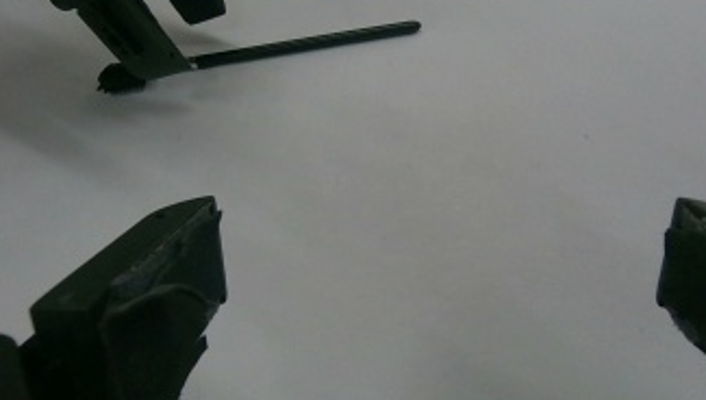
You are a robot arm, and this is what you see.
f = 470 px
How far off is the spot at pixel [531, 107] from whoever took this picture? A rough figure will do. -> I'd estimate 8 inches.
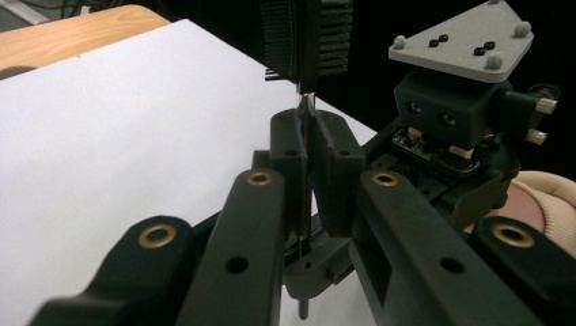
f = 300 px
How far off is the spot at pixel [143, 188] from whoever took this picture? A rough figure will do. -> I'd estimate 11 inches.
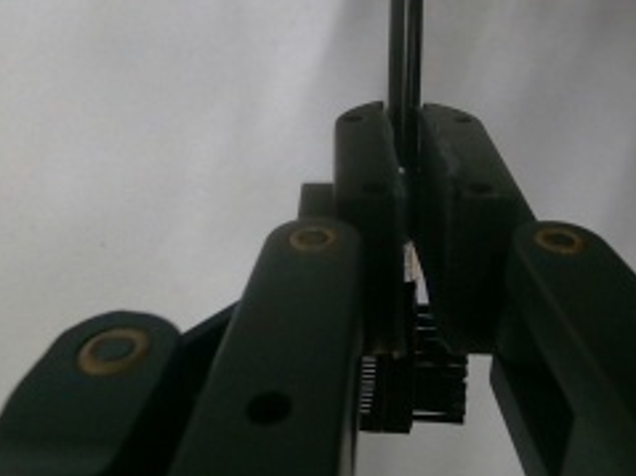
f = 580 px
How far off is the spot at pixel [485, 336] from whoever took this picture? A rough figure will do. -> I'd estimate 4 inches.
